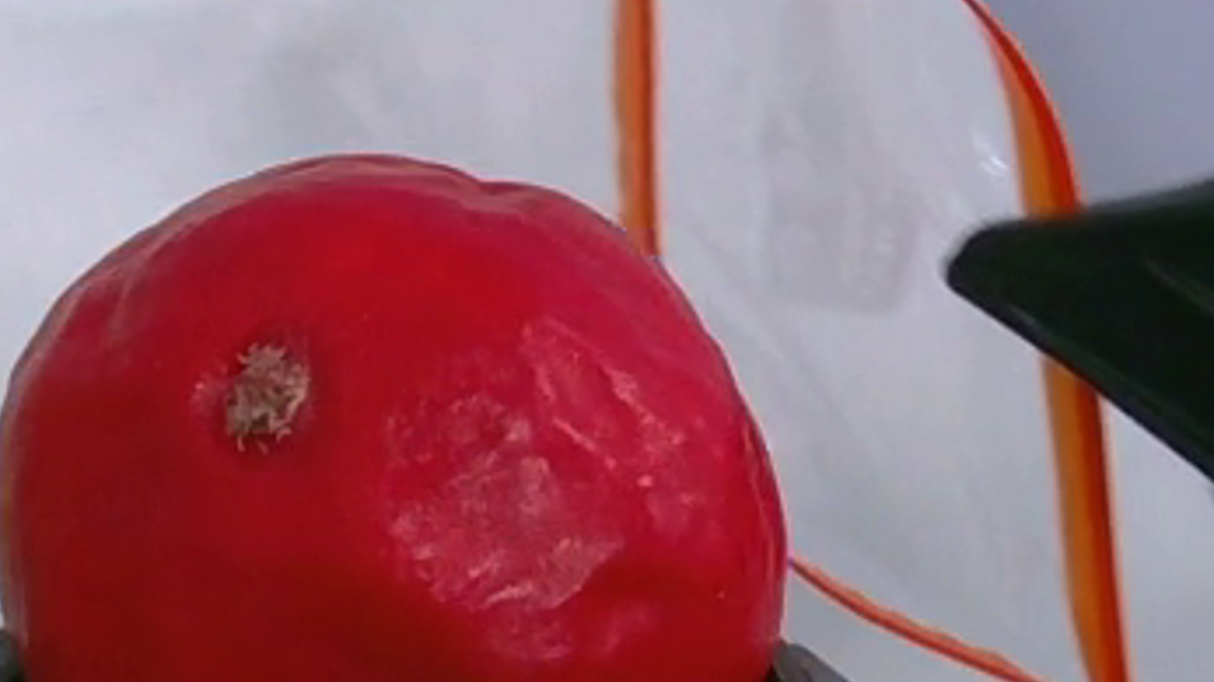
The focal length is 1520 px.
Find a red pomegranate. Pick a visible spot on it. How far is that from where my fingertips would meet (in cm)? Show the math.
Where the fingertips would meet: pixel (402, 665), depth ≈ 14.9 cm
Red pomegranate: pixel (383, 498), depth ≈ 10.8 cm
Forward = object depth − fingertip depth = 10.8 − 14.9 = -4.1 cm
Right of the fingertips ≈ 0.0 cm
Down from the fingertips ≈ -1.6 cm
Total distance = √(forward² + right² + down²) = √((-4.1)² + 0.0² + (-1.6)²) = 4.4 cm
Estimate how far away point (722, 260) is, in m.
0.61
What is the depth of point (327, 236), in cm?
11.8
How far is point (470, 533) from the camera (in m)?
0.11
